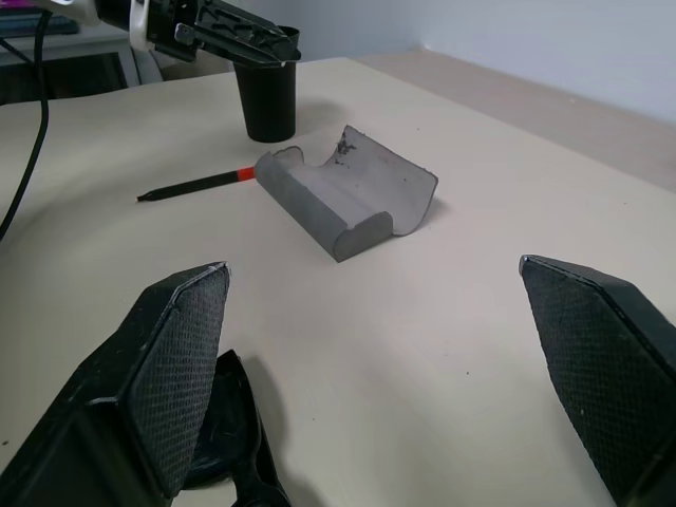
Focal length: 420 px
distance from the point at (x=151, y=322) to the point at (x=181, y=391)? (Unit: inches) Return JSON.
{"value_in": 0.5}
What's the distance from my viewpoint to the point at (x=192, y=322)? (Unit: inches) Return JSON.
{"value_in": 3.0}
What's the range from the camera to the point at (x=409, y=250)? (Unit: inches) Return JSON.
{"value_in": 13.1}
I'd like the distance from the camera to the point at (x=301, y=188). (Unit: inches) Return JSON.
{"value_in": 14.2}
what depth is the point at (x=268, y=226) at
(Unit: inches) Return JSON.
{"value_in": 14.3}
